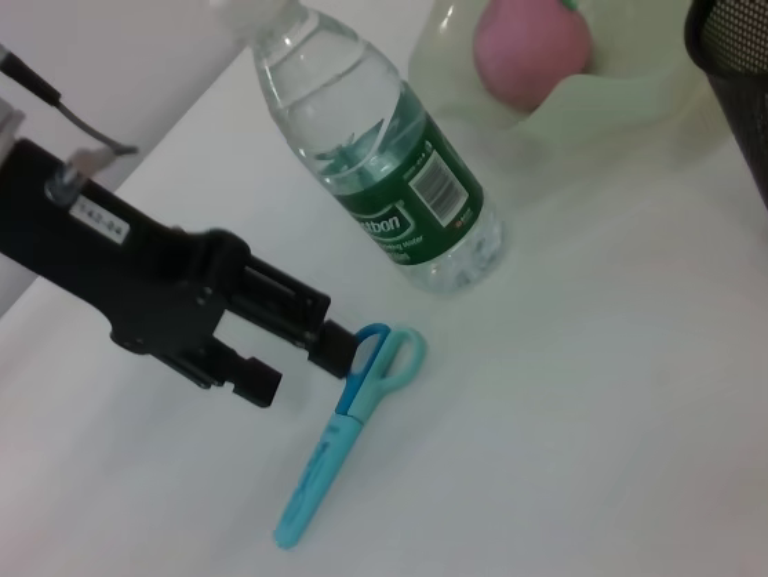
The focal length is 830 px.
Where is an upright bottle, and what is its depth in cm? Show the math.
Location: (384, 162)
Edge pixels: (321, 182), (423, 106)
Apparent size = √((423 - 321)² + (182 - 106)²) = 127 px
Physical size ≈ 5.6 cm
Depth = focal length × physical size / apparent size = 830 × 5.6 / 127 = 36.6 cm
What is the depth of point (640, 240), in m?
0.374
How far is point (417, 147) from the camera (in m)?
0.370
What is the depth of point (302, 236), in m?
0.552
